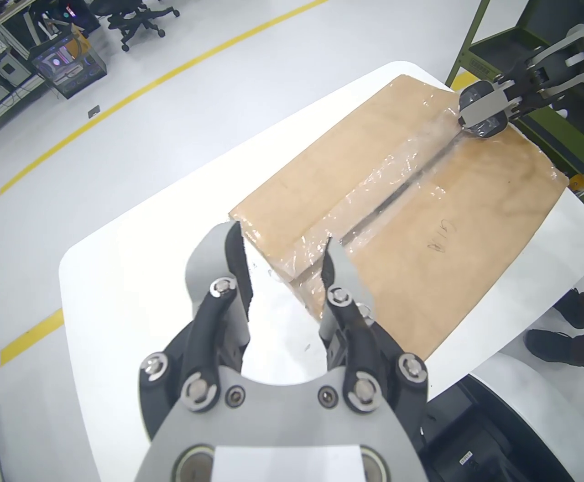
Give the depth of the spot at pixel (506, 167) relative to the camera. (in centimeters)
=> Approx. 22.0cm
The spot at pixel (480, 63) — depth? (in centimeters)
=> Approx. 68.9cm
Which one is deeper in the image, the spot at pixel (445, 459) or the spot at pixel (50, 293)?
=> The spot at pixel (50, 293)
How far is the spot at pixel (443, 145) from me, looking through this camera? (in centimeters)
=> Approx. 23.6cm
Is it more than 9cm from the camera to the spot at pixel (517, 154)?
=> Yep
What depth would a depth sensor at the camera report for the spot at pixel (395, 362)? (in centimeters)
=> Approx. 7.4cm
